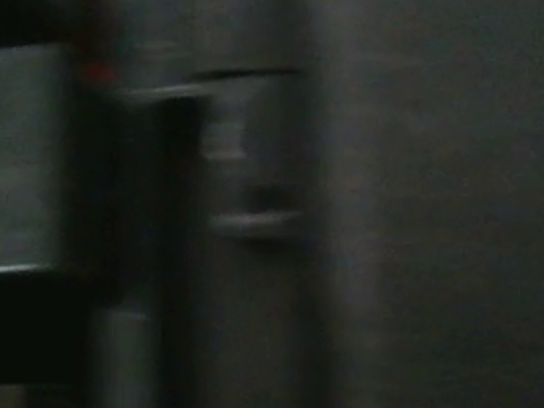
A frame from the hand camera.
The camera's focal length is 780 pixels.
**Question:** Now find how far pixel column 48, row 228 is from pixel column 103, row 46. (in centimetres)
**Answer:** 2.8 centimetres

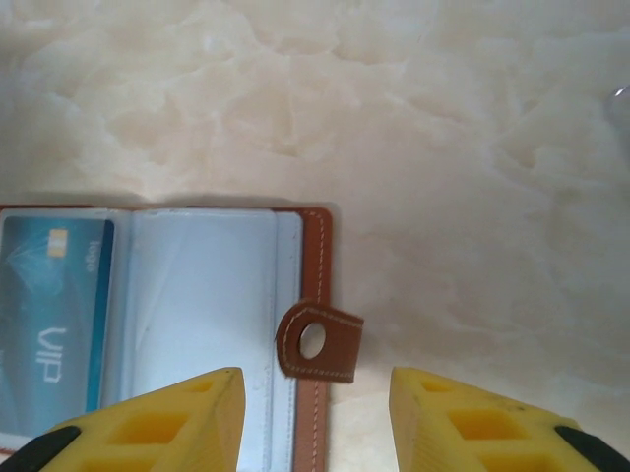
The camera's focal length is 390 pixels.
**Question:** Now find how far pixel column 566, row 252 is from pixel column 577, row 337. (in centimetres)
**Answer:** 2.9 centimetres

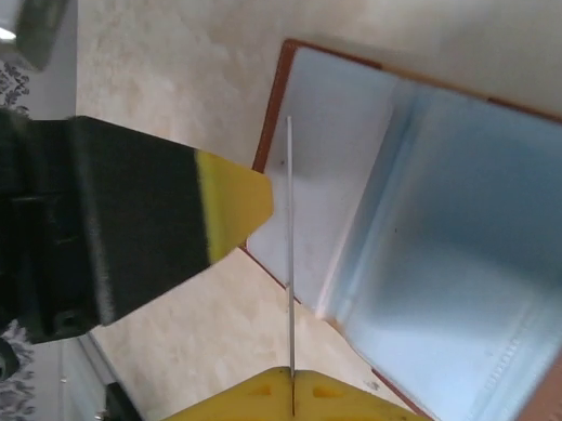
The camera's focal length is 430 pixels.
**Question:** Now find how far pixel column 332, row 336 is from pixel column 462, row 24. (in centimetres)
**Answer:** 12.8 centimetres

